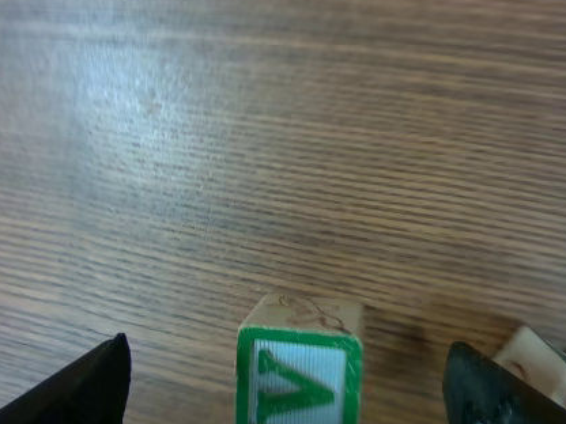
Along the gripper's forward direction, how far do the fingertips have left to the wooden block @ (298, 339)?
Ignoring sideways offset, the wooden block @ (298, 339) is ahead of the fingertips along the tool axis by 0.7 centimeters.

